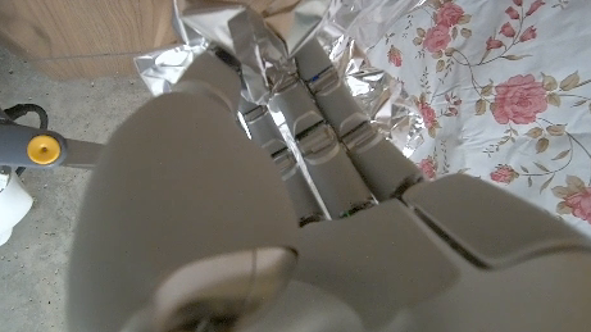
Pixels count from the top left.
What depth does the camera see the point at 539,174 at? 0.538 m
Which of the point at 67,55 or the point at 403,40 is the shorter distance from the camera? The point at 67,55
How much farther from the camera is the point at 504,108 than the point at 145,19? 0.180 m
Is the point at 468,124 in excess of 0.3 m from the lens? Yep
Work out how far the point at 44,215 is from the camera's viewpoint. 0.654 m
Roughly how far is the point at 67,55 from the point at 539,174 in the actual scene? 0.848 m
